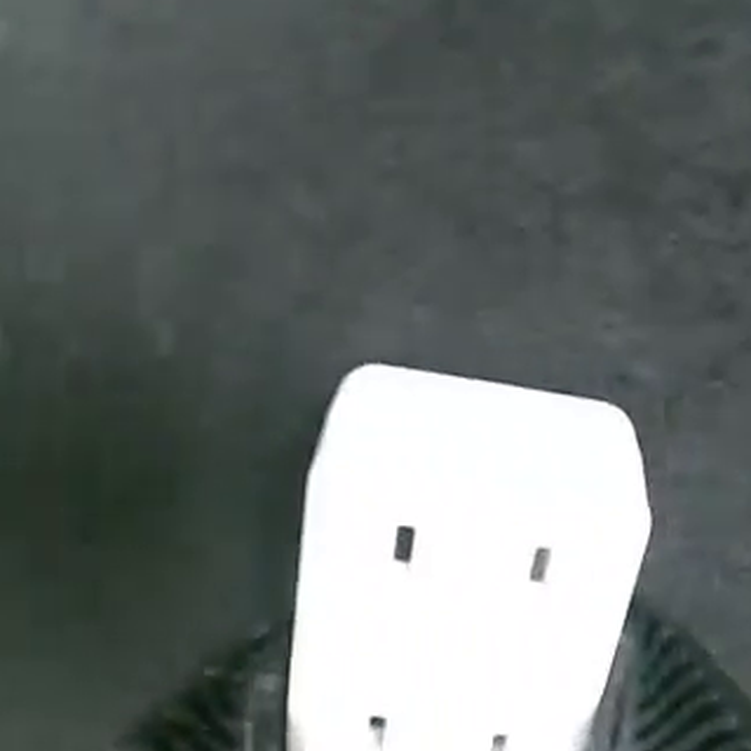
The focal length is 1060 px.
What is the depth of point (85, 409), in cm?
10.8
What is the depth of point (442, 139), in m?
0.09
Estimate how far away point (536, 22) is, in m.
0.09
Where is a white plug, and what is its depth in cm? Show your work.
Pixel: (475, 536)
Opposite edges: (296, 598), (613, 651)
Span in the image = √((613 − 296)² + (651 − 598)²) = 321 px
Actual span ≈ 3.1 cm
Depth = focal length × actual span / span in the image = 1060 × 3.1 / 321 = 10.2 cm
